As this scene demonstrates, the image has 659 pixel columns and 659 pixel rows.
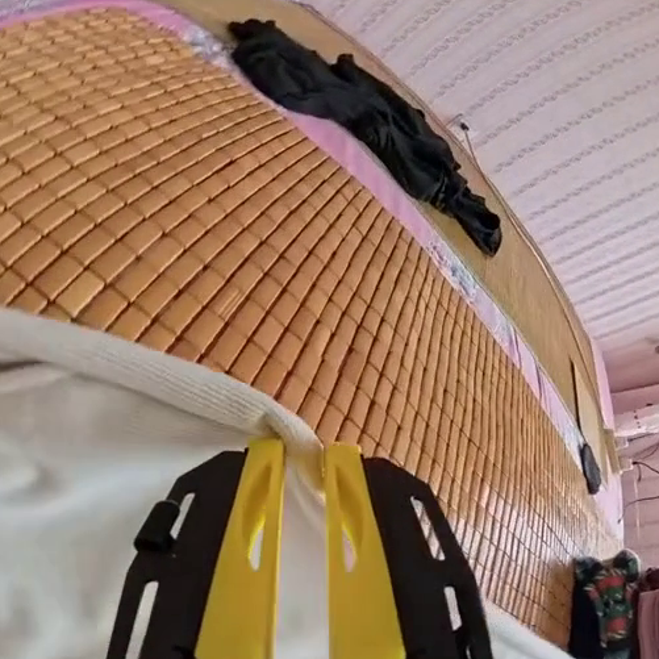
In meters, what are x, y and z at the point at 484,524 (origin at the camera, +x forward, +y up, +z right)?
(0.433, -0.254, 0.220)

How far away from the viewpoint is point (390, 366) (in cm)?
42.5

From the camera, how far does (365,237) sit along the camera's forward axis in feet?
1.727

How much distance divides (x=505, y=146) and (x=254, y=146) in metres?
1.298

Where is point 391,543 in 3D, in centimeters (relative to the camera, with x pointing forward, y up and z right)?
(7.5, -4.8, 1.5)

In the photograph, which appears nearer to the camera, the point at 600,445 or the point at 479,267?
the point at 479,267

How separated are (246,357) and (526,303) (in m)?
0.914

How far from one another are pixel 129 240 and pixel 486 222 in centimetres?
83.8

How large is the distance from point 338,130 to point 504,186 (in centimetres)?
108.7

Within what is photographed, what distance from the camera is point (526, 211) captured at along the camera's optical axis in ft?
4.839

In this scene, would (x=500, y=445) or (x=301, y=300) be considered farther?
(x=500, y=445)

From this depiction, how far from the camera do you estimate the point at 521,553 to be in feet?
1.538

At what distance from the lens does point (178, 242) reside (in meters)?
0.320

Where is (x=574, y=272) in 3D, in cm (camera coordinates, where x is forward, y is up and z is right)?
(154.5, 32.7, 112.3)

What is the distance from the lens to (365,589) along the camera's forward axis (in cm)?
6.3

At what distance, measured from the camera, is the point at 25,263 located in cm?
22.4

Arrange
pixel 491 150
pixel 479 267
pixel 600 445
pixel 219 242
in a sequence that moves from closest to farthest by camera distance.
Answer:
pixel 219 242 < pixel 479 267 < pixel 600 445 < pixel 491 150

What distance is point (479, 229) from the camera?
86.5 cm

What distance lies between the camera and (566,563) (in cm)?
57.5

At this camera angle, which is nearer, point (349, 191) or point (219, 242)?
point (219, 242)

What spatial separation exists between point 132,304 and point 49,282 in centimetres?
6.7

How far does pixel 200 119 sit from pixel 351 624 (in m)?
0.529

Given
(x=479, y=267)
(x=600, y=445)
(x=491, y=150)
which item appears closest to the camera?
(x=479, y=267)
